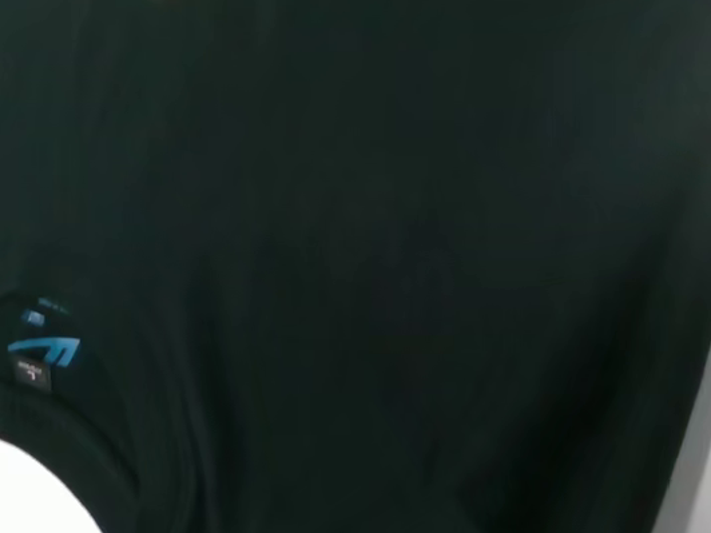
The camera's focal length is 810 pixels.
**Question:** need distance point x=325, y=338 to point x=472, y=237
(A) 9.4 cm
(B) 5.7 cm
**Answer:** (B) 5.7 cm

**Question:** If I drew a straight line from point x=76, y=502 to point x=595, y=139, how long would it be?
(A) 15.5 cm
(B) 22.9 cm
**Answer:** (B) 22.9 cm

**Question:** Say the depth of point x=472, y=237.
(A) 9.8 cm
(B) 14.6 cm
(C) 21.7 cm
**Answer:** (C) 21.7 cm

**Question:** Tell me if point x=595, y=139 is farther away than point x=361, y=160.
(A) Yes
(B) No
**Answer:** (B) No

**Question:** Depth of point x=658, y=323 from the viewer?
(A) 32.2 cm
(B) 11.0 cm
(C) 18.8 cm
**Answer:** (C) 18.8 cm

